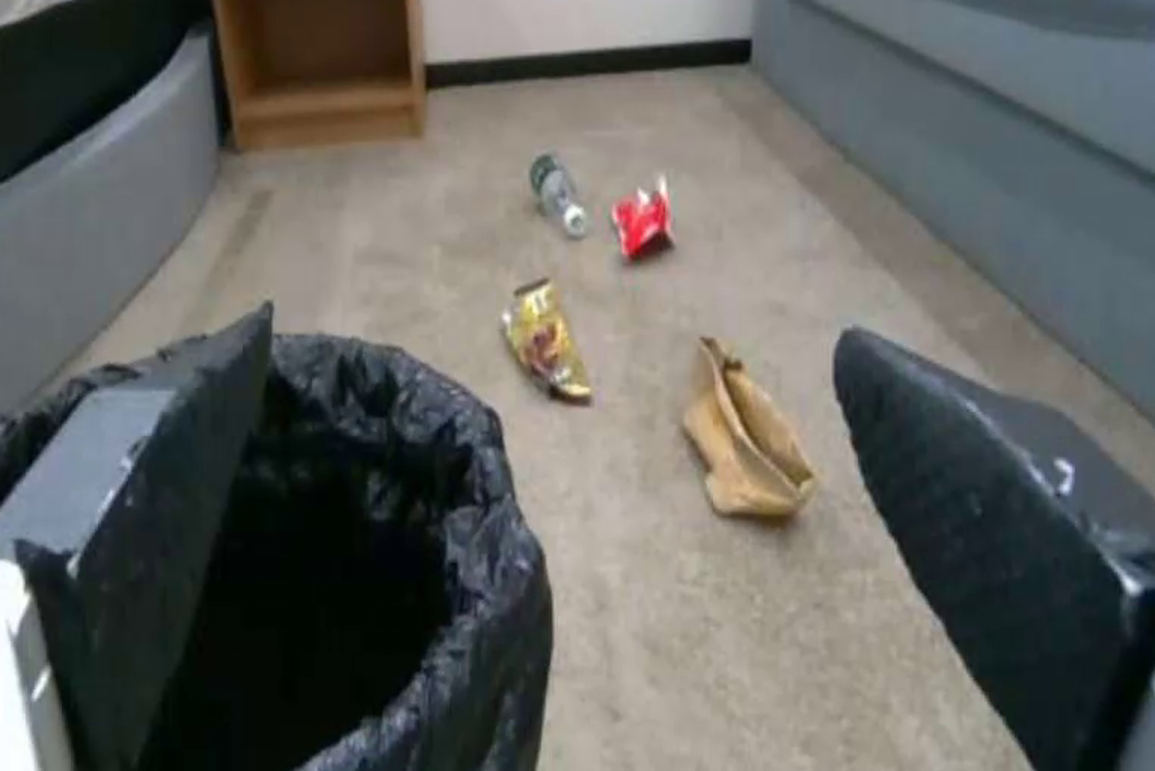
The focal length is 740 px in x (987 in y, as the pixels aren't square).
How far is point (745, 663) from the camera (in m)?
0.58
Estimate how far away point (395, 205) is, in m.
1.31
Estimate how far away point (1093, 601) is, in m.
0.09
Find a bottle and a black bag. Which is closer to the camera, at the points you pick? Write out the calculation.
Bottle: pixel (554, 187), depth ≈ 121.5 cm
Black bag: pixel (362, 670), depth ≈ 41.7 cm
Comparison: 41.7 < 121.5
Closer: black bag
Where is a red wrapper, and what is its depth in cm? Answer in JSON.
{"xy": [644, 213], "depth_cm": 110.2}
